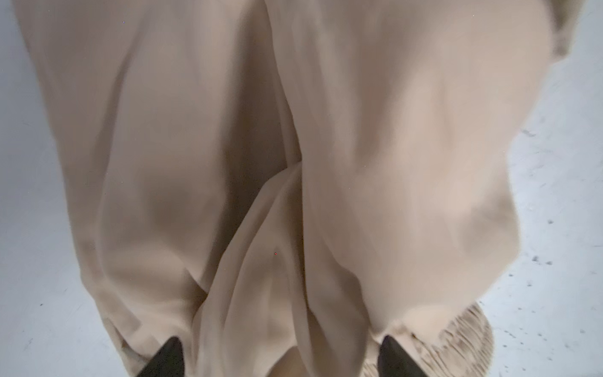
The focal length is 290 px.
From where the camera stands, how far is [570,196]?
20.3 cm

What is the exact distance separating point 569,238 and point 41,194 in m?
0.367

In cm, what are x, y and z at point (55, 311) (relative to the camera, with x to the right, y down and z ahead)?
(-18.7, 8.7, 20.5)

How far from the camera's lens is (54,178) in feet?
0.628

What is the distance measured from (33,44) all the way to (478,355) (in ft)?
1.018

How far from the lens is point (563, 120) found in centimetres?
19.6

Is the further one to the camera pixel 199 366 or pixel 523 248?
pixel 523 248

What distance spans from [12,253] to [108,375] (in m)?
0.113

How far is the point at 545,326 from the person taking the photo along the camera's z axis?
0.708ft

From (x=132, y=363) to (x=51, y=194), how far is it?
0.415 feet

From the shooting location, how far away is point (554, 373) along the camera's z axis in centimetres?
22.1

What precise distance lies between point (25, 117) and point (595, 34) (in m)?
0.373

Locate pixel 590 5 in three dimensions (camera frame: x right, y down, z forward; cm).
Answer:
(17.2, -10.3, 18.6)

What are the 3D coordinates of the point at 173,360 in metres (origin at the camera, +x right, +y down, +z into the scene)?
(-0.039, 0.049, 0.085)

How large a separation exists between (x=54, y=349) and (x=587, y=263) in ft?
1.280

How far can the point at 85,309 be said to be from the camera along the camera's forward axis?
205 mm

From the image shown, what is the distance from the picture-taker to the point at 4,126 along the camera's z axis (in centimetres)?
18.5

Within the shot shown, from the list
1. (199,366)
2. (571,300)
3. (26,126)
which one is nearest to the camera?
(199,366)

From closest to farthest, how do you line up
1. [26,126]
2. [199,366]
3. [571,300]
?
[199,366], [26,126], [571,300]

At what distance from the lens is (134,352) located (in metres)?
0.191

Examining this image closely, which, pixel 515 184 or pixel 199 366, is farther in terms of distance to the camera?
pixel 515 184

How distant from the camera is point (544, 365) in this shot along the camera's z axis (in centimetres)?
22.0
